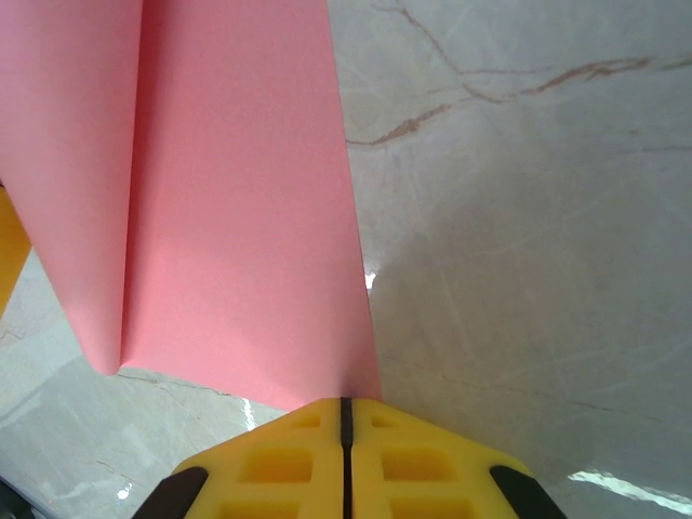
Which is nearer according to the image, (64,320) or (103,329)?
(103,329)

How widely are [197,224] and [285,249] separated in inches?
0.90

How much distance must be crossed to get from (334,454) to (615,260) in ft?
0.161

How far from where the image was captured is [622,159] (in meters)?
0.051

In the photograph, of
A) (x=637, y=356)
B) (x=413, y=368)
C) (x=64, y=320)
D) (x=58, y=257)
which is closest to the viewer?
(x=637, y=356)

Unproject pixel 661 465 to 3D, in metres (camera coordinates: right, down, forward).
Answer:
(0.048, 0.031, 0.063)

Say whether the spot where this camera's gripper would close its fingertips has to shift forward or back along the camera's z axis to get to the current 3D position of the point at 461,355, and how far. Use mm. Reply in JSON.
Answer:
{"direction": "back", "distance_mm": 20}

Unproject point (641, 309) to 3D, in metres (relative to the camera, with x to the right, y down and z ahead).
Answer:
(0.040, 0.007, 0.056)

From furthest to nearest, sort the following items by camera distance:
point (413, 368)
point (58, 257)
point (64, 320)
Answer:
point (64, 320), point (58, 257), point (413, 368)

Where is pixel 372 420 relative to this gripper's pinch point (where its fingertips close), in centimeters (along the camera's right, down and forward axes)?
(0.4, -0.5, -1.4)

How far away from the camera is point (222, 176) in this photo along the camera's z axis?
0.273ft

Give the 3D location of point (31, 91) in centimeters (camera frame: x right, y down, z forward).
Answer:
(-5.5, -3.0, 7.5)

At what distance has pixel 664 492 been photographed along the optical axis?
2.54 inches

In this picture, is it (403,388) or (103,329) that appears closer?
(403,388)

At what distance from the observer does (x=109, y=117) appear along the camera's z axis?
8.2 cm

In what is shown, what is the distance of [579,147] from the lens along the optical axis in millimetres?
53

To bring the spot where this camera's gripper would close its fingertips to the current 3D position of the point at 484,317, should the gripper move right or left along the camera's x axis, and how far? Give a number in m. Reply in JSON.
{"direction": "right", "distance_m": 0.022}

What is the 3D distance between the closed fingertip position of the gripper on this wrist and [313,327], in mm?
23

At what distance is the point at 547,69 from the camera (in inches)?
2.01

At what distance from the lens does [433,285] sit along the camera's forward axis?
7.1cm

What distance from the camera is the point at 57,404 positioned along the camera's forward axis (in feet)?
0.627

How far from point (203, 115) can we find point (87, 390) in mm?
139

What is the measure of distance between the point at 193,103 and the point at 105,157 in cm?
2.4

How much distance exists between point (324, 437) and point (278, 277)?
0.032m

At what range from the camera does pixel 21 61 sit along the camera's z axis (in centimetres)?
7.2
